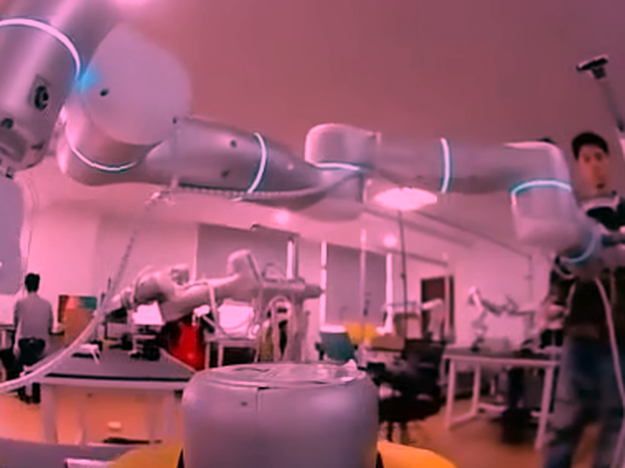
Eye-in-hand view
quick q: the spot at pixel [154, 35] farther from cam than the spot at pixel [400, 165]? yes
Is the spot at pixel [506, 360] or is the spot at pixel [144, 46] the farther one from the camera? the spot at pixel [506, 360]
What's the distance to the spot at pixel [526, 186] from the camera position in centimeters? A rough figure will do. 53 centimeters
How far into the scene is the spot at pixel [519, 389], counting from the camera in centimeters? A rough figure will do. 294 centimeters
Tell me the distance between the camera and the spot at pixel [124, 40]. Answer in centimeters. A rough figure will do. 23 centimeters
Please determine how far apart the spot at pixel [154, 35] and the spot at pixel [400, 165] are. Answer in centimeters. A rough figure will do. 202 centimeters
